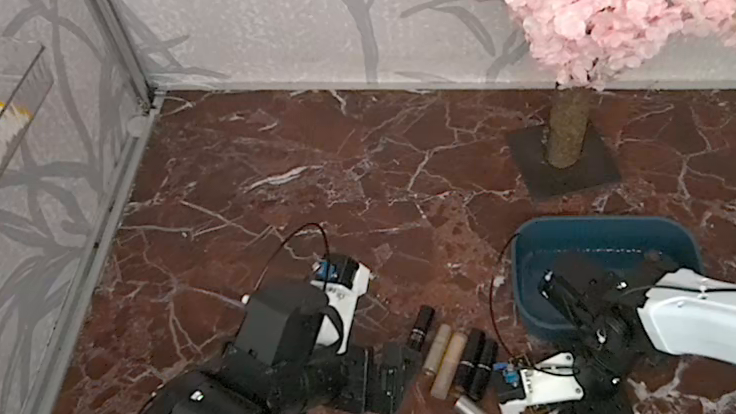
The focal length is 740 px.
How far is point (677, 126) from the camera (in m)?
1.18
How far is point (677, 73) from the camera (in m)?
1.27
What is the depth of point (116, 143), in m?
1.20
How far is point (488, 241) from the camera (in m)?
1.04
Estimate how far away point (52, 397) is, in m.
0.92
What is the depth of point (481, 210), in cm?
108.1
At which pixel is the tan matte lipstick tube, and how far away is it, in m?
(445, 375), 0.906 m
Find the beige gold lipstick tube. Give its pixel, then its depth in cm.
(435, 352), 92.3 cm
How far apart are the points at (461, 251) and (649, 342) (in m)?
0.41
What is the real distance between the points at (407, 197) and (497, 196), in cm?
13.4
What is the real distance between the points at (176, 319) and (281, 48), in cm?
47.3
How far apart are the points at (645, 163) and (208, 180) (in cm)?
67.0
